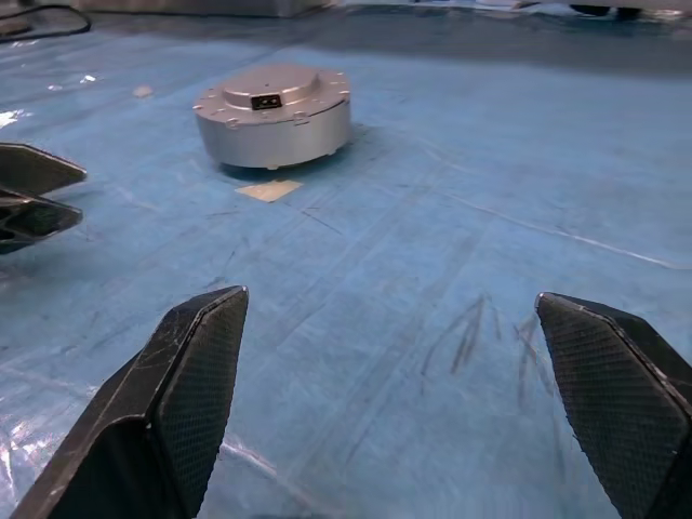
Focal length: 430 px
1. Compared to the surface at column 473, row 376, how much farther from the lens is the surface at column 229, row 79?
11.7 centimetres.
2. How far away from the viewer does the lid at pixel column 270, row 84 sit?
23.7 centimetres.
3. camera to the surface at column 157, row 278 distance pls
18.0 centimetres.
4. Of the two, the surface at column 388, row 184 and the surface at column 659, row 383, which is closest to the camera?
The surface at column 659, row 383.
